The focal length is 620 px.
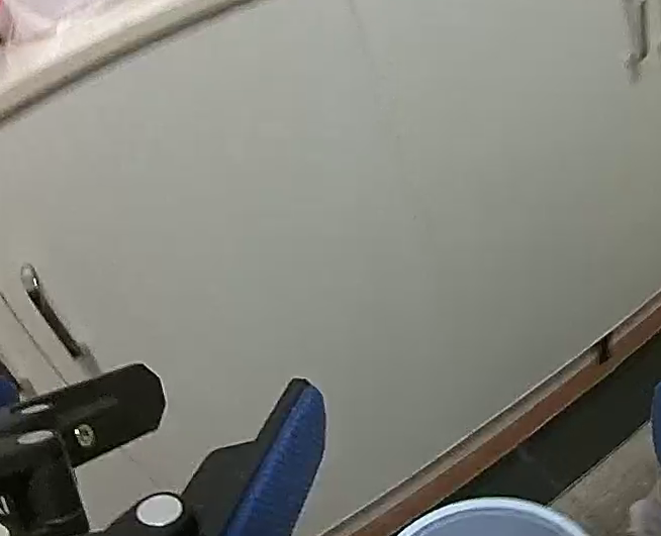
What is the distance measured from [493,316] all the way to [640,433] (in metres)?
0.340

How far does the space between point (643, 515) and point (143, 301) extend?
47.4 cm

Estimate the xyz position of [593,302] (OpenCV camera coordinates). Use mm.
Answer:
(390, 55, 871)

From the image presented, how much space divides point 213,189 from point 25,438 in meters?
0.434

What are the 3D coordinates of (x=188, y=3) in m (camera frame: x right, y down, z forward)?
(-0.118, -0.197, 0.443)

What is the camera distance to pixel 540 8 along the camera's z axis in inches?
22.70

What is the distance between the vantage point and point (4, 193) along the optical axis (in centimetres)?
44.6

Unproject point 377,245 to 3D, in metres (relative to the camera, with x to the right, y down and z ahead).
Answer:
(0.048, -0.023, 0.637)

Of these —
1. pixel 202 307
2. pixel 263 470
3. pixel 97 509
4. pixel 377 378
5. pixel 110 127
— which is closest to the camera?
pixel 263 470

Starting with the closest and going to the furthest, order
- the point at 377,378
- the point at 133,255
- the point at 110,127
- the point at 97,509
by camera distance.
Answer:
the point at 110,127, the point at 133,255, the point at 97,509, the point at 377,378

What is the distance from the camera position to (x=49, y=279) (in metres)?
0.496

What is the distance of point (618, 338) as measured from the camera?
0.965m

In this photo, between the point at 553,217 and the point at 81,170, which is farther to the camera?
the point at 553,217

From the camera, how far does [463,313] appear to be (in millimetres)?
745

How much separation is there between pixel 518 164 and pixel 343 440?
1.301 ft

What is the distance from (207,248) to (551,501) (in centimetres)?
62.5

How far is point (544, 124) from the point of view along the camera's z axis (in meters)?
0.656

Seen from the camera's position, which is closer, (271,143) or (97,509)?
(271,143)

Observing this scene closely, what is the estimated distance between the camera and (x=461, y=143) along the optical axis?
2.039 feet

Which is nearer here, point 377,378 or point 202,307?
point 202,307

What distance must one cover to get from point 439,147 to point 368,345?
234 mm

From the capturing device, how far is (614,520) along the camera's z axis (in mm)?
770

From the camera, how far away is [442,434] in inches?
33.46
